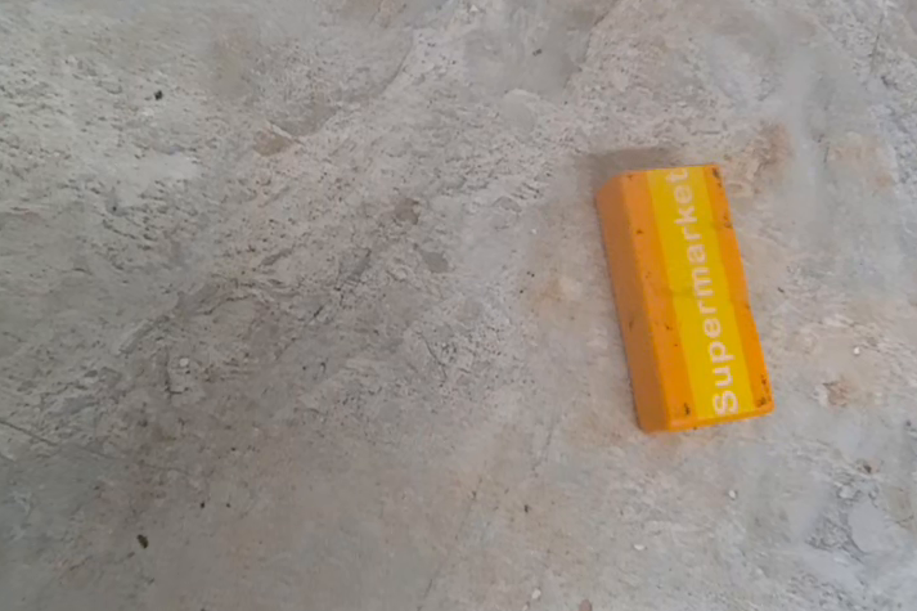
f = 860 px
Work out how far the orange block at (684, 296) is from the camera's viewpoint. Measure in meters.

Its depth is about 0.202m.

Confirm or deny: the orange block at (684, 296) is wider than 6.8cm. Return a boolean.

False

